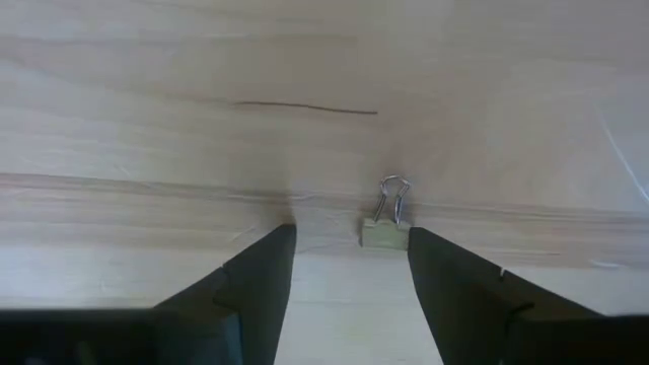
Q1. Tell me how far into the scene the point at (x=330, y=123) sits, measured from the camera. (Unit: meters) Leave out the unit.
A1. 0.089

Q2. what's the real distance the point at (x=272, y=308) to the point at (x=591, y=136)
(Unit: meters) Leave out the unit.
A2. 0.104

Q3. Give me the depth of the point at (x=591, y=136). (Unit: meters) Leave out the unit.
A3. 0.097

